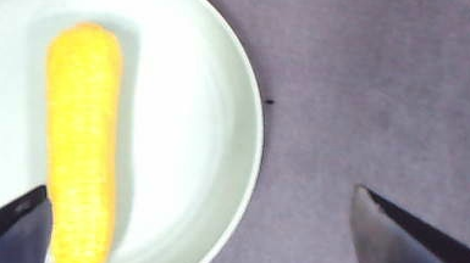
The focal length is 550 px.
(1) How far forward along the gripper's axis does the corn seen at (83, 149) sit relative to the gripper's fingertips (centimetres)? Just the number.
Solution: 13.0
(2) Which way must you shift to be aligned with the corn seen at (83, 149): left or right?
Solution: left
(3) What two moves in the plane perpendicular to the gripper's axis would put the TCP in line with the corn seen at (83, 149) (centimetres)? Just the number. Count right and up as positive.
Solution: -5.9, -5.2
